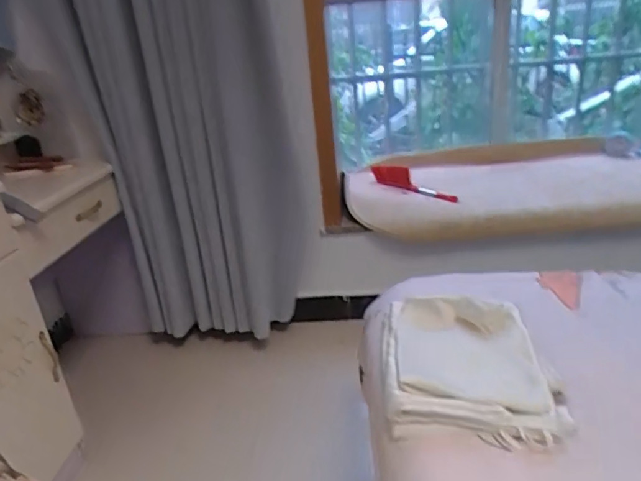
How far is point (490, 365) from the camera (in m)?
0.69
